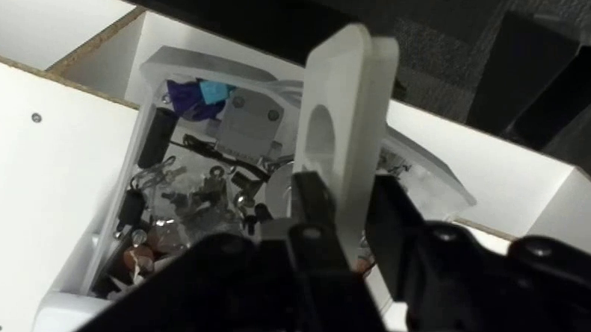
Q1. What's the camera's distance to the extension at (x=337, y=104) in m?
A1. 0.162 m

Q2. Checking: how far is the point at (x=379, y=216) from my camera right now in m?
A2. 0.159 m

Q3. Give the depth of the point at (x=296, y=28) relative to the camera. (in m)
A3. 0.846 m

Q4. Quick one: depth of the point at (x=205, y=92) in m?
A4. 0.262 m

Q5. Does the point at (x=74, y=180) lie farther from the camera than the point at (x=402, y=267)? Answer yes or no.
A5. Yes

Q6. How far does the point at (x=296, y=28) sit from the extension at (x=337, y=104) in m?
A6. 0.710 m

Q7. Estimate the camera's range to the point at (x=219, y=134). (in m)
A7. 0.269 m

